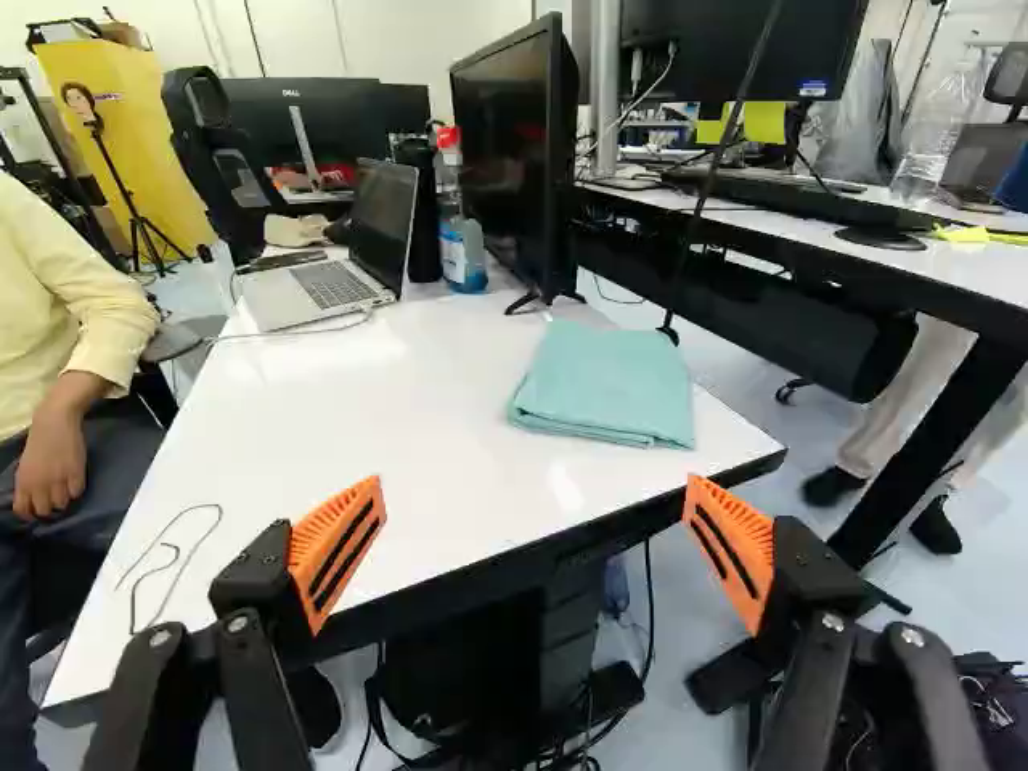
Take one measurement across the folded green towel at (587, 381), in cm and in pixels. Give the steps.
Real span ~ 19.3 cm
Opposite edges: (526, 374), (691, 394)
Apparent span = sqrt((691 - 526)**2 + (394 - 374)**2) = 166 px
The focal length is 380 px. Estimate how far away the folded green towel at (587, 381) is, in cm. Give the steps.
Distance = focal length * real span / apparent span = 380 * 19.3 / 166 = 44.2 cm
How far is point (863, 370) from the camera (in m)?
0.438
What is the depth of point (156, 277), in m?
3.346
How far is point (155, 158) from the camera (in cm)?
332.5
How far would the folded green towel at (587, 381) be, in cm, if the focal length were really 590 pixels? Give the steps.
Distance = focal length * real span / apparent span = 590 * 19.3 / 166 = 68.6 cm
